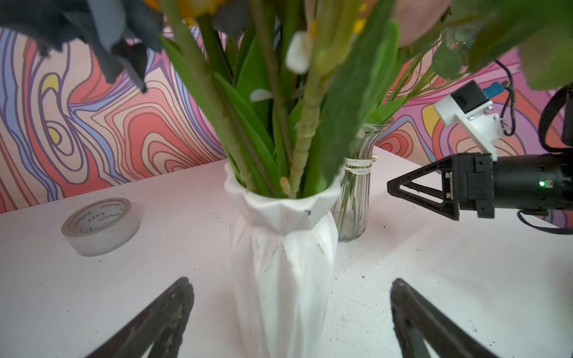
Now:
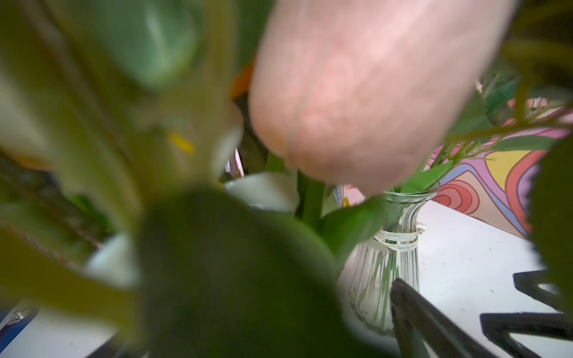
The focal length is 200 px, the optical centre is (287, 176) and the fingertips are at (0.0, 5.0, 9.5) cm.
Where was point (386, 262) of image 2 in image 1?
[347, 185]
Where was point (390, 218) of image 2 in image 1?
[354, 147]
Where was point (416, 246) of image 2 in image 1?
[370, 171]
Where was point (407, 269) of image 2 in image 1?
[362, 189]
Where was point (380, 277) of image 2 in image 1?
[341, 197]
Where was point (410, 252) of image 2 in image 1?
[365, 175]
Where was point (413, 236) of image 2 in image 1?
[369, 162]
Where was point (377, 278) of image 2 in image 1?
[338, 199]
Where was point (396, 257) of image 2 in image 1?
[355, 181]
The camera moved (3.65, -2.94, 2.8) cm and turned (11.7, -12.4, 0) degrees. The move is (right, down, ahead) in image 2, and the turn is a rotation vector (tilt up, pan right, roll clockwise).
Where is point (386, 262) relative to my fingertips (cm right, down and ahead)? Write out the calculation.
Same point in image 1: (347, 185)
Lens distortion: small, but non-square pixels can throw off triangulation
Estimated depth ~ 27.6 cm
Right of the camera ~ 13.7 cm
Down from the camera ~ 11.2 cm
From the fingertips = (right, down, depth) - fingertips = (13.7, 11.2, 27.6) - (0.0, 5.0, 9.5) = (13.7, 6.2, 18.1) cm
Is that point where the fingertips would close? no
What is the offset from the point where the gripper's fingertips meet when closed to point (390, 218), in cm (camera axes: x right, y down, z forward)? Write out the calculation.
Same point in image 1: (354, 147)
Lens distortion: small, but non-square pixels can throw off triangulation
Estimated depth ~ 24.9 cm
Right of the camera ~ 12.8 cm
Down from the camera ~ 4.9 cm
From the fingertips = (right, down, depth) - fingertips = (12.8, 4.9, 24.9) - (0.0, 5.0, 9.5) = (12.8, -0.1, 15.4) cm
Is that point where the fingertips would close? no
